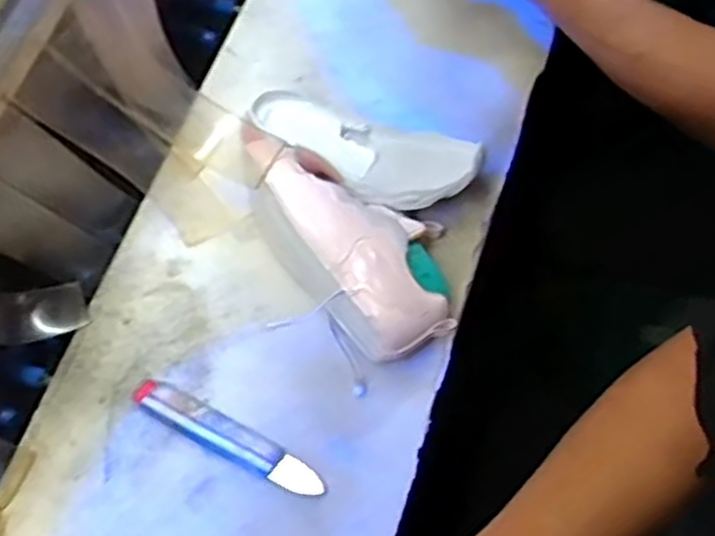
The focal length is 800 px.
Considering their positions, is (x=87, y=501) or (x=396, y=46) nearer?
(x=87, y=501)

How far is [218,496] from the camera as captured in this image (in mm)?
601

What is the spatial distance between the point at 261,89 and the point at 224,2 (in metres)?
0.149

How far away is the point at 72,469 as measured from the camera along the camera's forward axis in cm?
62.1

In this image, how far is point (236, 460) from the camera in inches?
23.84

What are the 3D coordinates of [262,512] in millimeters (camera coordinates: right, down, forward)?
(-70, 181, 593)

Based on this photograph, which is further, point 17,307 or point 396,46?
point 396,46

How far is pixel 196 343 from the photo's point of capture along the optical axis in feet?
2.141

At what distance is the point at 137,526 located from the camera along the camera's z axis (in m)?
0.598

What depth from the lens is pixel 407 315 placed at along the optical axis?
58.9 cm

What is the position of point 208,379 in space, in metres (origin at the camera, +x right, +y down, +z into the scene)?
(-0.118, 0.089, 0.637)

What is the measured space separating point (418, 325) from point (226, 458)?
0.580 ft

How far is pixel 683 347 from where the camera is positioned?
488 mm

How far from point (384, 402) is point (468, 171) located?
0.638ft

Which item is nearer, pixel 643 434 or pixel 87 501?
pixel 643 434

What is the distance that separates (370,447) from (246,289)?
16.9cm

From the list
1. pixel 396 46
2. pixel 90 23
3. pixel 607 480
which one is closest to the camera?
pixel 607 480

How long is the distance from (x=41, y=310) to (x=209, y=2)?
0.385 m

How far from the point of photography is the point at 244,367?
0.638 m

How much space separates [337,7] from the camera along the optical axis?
2.501 ft

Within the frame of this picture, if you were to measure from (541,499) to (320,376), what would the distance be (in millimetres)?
226

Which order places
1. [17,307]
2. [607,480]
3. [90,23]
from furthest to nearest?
1. [17,307]
2. [90,23]
3. [607,480]

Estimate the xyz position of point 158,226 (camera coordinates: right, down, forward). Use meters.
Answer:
(-0.170, -0.036, 0.690)
